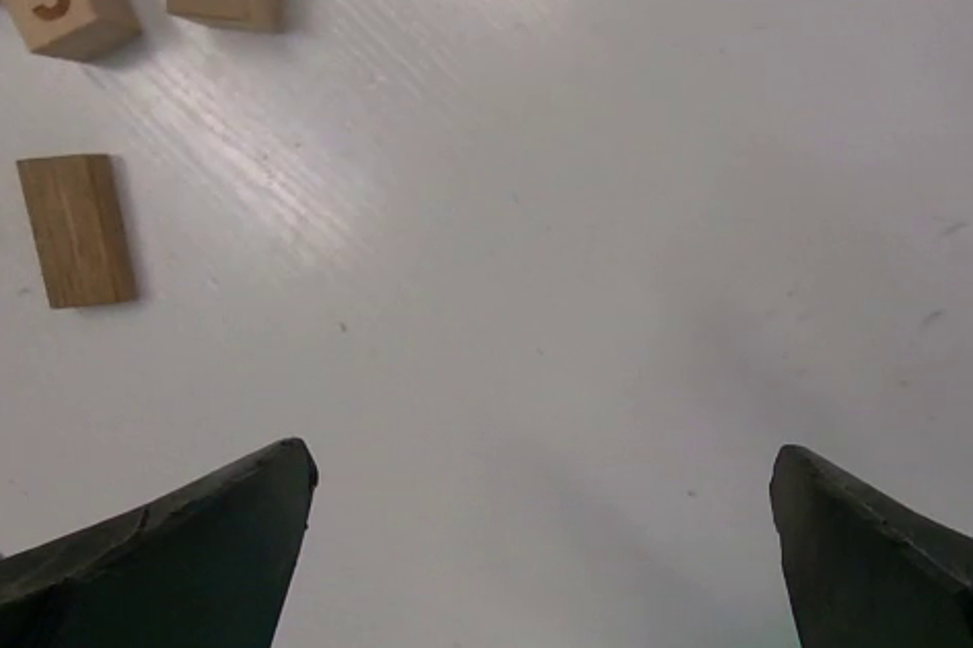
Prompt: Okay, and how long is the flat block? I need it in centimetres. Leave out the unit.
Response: 5.8

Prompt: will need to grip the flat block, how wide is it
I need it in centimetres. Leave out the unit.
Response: 3.4

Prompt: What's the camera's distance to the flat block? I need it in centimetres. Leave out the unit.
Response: 31.7

